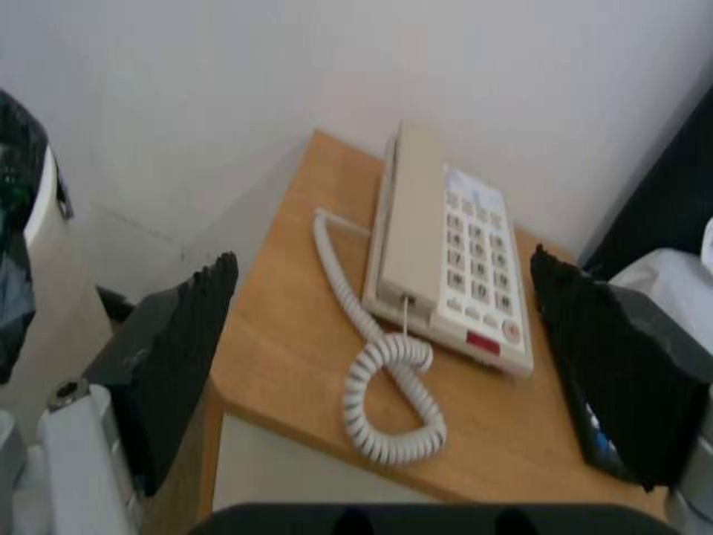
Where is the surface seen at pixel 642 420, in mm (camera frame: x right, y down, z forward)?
(66, 26, 83)

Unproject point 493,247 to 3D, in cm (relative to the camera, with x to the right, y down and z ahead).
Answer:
(14.2, -1.7, 37.3)

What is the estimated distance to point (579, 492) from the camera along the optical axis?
11.31 inches

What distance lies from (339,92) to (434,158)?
0.586ft

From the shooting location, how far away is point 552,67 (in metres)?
0.448

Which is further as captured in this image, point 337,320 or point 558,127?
point 558,127

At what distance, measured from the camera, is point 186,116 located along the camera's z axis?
21.27 inches

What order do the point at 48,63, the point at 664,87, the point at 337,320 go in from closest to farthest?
the point at 337,320 → the point at 664,87 → the point at 48,63

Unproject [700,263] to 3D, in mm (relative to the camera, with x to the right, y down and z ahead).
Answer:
(437, -6, 454)

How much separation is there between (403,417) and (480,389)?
8.6cm

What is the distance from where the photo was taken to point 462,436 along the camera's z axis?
0.918 ft

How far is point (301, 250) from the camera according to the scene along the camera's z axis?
35.0cm

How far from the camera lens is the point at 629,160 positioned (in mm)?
487

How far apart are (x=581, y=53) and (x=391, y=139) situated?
0.807ft

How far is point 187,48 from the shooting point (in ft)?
1.624

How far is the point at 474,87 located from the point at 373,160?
15.2 centimetres

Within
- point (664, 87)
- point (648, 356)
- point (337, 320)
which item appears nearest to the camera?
point (648, 356)

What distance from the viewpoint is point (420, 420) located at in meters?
0.273

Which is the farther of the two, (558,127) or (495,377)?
(558,127)

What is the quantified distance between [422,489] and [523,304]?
16.9 centimetres

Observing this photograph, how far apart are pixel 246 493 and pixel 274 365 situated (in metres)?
0.134

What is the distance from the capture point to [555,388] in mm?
348

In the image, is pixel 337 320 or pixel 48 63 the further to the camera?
pixel 48 63
